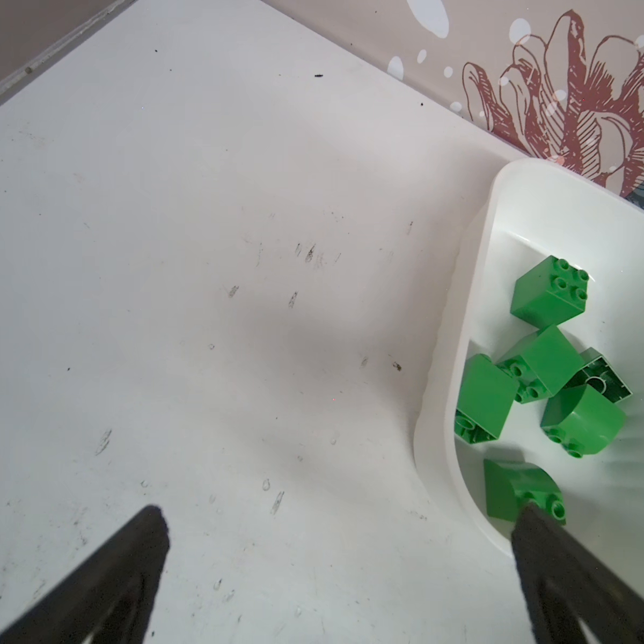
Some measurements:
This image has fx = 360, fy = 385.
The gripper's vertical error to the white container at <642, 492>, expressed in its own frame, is 10.6cm down.
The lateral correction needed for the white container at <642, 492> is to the right.
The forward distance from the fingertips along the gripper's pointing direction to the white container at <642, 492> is 9.1cm.
